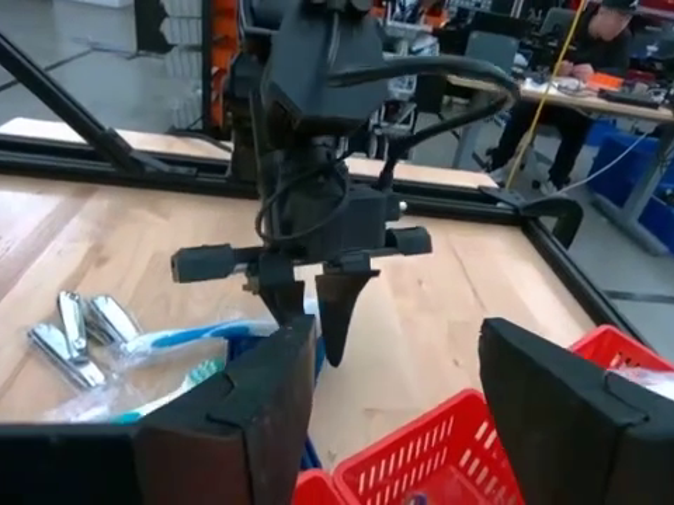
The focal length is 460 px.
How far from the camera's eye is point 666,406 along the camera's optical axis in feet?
0.20

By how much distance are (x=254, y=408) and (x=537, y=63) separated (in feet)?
8.39

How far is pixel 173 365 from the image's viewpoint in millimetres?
331

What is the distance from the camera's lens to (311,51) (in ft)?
0.76

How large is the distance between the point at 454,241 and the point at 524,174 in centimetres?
251.5

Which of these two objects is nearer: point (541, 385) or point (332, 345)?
point (541, 385)

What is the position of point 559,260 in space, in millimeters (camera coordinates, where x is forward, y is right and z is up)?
(517, 256, -9)

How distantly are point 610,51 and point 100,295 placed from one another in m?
2.65

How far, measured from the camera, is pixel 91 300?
364mm

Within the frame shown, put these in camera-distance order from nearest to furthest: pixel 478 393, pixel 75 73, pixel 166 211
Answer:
pixel 478 393
pixel 166 211
pixel 75 73

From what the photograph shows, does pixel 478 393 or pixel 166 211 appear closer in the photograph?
pixel 478 393

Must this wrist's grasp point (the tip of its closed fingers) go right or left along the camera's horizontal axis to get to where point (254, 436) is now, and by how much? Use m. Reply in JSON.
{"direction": "left", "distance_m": 0.025}

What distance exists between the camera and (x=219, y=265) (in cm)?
27.9

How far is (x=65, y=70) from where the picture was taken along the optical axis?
3.39 metres

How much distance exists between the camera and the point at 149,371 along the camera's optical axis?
32.3cm

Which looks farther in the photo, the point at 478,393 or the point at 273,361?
the point at 478,393

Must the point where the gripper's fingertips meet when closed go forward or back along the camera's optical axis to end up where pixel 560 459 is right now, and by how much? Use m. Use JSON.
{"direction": "back", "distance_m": 0.039}

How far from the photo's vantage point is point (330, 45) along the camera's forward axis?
233 millimetres

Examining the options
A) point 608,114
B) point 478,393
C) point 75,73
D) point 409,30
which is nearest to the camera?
point 478,393

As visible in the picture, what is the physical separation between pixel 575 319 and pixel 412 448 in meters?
0.28

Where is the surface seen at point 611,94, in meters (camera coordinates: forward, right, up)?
(2.033, 1.248, 0.718)

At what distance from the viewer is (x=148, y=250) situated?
1.460ft

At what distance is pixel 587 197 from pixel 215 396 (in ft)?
11.08

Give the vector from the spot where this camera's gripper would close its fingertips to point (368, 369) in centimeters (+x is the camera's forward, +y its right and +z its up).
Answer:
(24.5, 1.1, -7.2)

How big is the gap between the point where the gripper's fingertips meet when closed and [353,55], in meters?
0.18

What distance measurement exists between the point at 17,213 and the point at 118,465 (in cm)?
52.5

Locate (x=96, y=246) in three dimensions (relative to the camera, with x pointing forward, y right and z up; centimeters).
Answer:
(43.7, -22.7, 0.6)
